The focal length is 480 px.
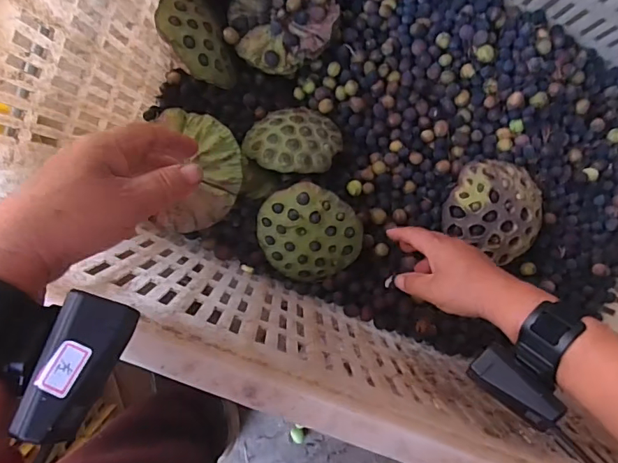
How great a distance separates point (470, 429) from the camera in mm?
370

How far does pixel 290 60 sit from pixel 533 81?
0.958ft

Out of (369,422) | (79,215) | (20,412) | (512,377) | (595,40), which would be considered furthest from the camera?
(595,40)

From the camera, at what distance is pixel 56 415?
8.61 inches

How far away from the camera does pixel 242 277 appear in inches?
21.67

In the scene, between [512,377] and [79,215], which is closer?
[79,215]

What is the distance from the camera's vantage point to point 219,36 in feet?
1.894

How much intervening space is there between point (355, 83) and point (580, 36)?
28.5 centimetres

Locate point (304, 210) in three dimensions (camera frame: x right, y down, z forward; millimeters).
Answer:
(-5, -24, 536)

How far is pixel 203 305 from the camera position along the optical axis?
409mm

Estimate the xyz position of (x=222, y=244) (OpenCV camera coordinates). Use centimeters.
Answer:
(-10.3, 1.5, 57.2)

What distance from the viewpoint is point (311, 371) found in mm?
361

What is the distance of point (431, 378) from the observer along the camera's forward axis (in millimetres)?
475

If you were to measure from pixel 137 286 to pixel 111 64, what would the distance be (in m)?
0.258

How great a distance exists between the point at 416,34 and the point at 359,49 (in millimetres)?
74

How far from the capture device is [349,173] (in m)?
0.614

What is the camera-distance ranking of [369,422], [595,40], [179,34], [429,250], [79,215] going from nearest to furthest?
[79,215] → [369,422] → [429,250] → [179,34] → [595,40]

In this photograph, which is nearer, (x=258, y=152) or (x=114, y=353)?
(x=114, y=353)

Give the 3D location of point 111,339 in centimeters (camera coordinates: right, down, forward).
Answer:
(-9.6, 5.3, 23.4)

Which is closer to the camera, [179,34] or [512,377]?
[512,377]

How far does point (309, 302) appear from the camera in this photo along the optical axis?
1.865 ft

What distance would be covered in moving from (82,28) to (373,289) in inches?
15.98

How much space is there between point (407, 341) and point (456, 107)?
29.7cm
